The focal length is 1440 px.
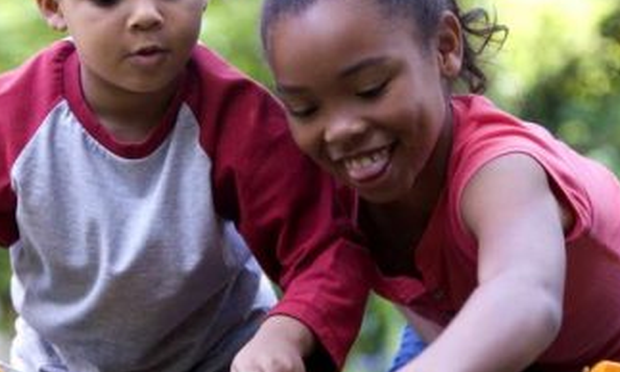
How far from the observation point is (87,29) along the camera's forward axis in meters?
2.94

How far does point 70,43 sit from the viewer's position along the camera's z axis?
3.30 meters

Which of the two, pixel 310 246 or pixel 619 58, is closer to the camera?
pixel 310 246

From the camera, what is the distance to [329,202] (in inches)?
114

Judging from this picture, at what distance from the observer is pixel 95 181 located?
310 cm

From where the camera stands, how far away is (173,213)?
3.07 m

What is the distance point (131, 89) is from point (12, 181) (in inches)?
13.7

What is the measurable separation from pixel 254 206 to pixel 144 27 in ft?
1.40

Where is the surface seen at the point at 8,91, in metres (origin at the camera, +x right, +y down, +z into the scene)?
(-0.67, -0.21, 3.18)

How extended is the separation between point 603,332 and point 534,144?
0.65 meters

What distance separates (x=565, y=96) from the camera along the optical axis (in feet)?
34.3

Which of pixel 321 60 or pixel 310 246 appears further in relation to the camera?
pixel 310 246

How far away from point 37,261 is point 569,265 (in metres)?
1.21

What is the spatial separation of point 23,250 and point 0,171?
23 centimetres

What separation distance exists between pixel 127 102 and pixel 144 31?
26cm

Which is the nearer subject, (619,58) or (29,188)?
(29,188)

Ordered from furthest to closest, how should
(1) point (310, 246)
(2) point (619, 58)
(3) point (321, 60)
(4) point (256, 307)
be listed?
(2) point (619, 58) > (4) point (256, 307) > (1) point (310, 246) > (3) point (321, 60)

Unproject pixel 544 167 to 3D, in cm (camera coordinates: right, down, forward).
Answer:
(39, -3, 244)

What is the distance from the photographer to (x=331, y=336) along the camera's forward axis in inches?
108

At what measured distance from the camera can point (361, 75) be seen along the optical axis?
2437mm

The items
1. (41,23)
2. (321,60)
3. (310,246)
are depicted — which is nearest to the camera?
(321,60)

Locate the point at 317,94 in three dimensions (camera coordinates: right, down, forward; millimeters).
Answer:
(13, -156, 2465)

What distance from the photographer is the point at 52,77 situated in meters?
3.20
